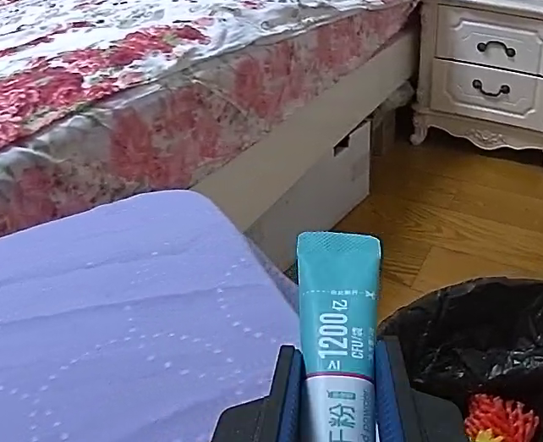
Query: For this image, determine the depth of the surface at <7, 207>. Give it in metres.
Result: Depth: 0.52 m.
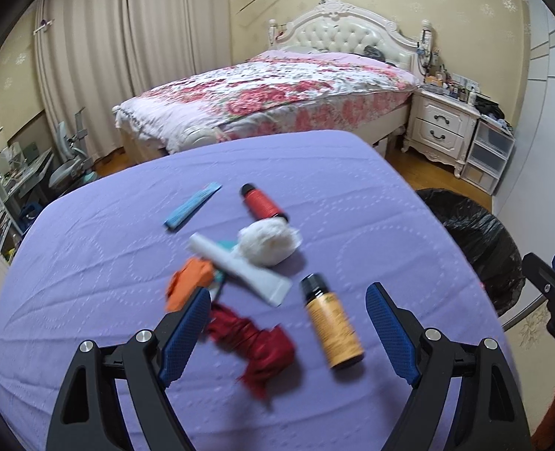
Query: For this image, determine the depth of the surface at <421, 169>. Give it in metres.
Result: Depth: 1.39 m.
